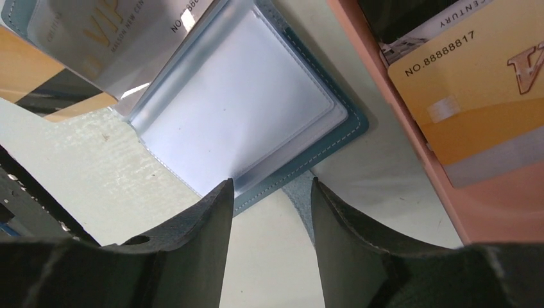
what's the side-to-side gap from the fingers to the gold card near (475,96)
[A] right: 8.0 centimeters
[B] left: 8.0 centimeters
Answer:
[A]
